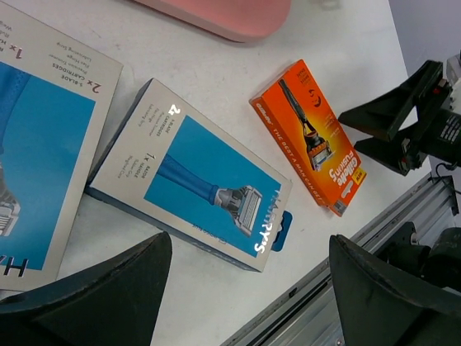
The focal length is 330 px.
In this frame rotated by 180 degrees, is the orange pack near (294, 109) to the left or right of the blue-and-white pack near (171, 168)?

left

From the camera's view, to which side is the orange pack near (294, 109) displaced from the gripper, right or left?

right

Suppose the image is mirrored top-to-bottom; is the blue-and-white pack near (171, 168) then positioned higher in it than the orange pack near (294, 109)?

yes

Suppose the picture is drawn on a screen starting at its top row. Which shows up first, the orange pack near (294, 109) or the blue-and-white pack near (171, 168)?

the orange pack

